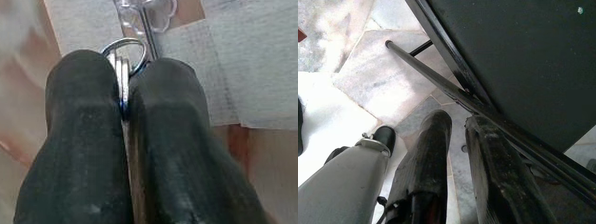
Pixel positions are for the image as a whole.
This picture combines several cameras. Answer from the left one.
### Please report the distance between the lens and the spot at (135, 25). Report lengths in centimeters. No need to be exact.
15 centimeters

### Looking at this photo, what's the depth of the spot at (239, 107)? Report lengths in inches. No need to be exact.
5 inches

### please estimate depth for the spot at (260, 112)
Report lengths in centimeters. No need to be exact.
13 centimeters

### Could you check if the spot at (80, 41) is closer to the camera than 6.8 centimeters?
No

